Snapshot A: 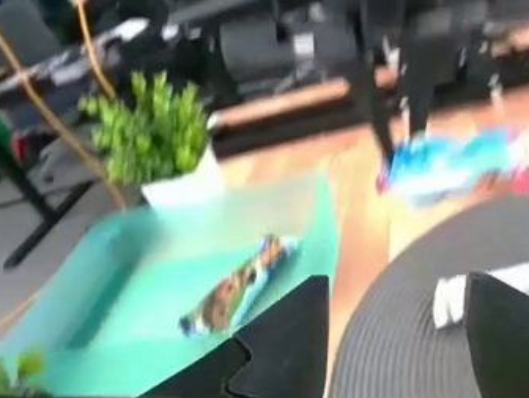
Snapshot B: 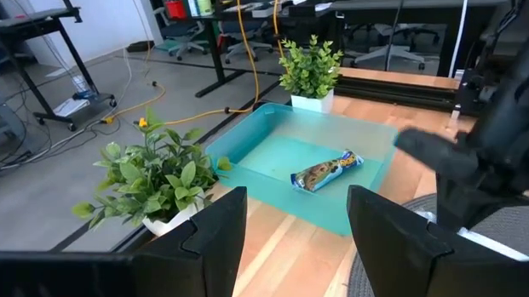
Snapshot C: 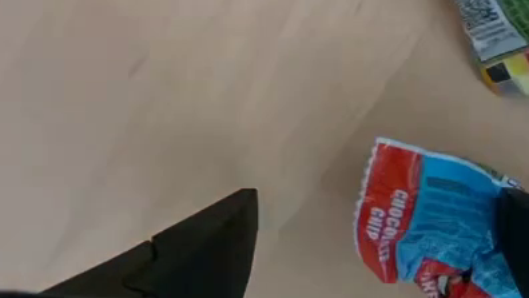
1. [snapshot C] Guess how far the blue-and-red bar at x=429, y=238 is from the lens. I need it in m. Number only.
0.097
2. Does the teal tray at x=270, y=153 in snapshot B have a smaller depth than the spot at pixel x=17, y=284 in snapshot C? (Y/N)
N
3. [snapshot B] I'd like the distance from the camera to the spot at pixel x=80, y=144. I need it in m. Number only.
2.477
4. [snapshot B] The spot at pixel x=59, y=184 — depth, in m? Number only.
2.001
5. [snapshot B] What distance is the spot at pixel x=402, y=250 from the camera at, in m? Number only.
0.067
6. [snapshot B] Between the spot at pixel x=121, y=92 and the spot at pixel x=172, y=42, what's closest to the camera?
spot at pixel x=121, y=92
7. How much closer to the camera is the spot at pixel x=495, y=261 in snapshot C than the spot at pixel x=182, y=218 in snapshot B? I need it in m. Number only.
0.243
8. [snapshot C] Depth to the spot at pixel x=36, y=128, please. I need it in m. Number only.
0.119
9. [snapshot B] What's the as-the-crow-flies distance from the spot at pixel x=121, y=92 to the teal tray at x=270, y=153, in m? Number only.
3.485
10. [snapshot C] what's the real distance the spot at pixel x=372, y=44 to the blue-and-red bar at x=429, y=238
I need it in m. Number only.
0.050
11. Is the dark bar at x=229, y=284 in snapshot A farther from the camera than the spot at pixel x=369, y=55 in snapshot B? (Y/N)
N
